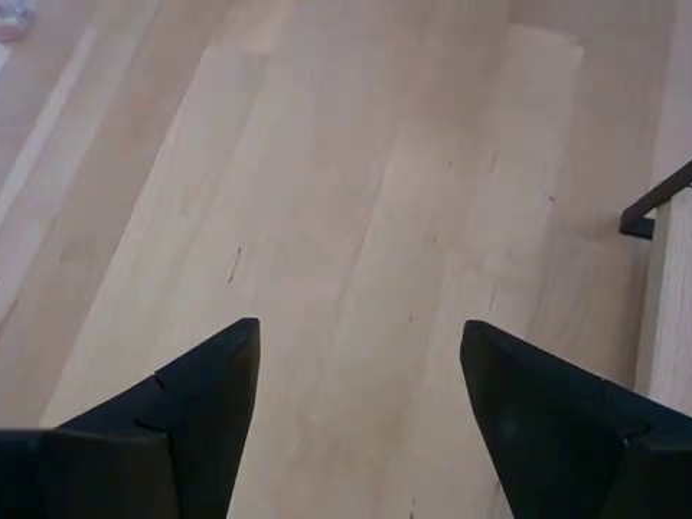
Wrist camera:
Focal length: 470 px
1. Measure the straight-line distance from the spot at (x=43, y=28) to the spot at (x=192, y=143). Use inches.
6.2 in.
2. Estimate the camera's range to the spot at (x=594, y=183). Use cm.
26.8 cm.
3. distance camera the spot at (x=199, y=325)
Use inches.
10.1 in.
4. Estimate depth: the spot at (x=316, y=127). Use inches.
11.4 in.
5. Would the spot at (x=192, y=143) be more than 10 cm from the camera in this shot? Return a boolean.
True
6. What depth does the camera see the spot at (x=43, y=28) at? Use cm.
32.6 cm.
